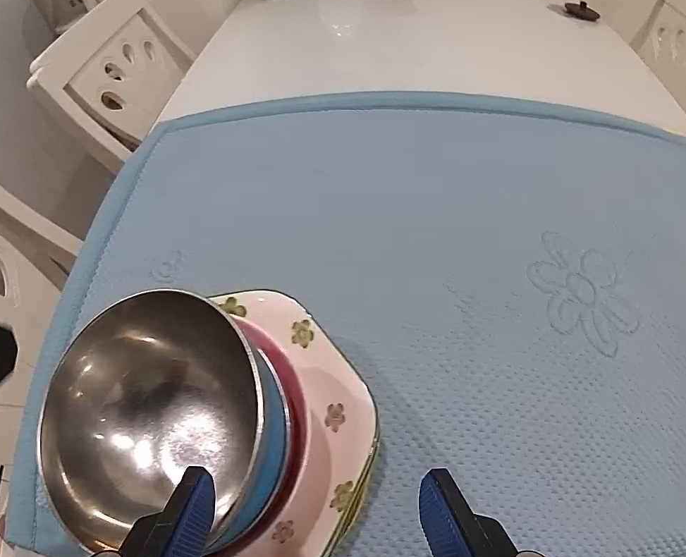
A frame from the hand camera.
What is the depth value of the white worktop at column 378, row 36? 0.606 m
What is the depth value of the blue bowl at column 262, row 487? 0.142 m
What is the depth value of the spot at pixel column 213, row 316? 0.165 m
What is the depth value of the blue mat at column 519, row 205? 0.358 m
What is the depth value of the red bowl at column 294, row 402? 0.182 m
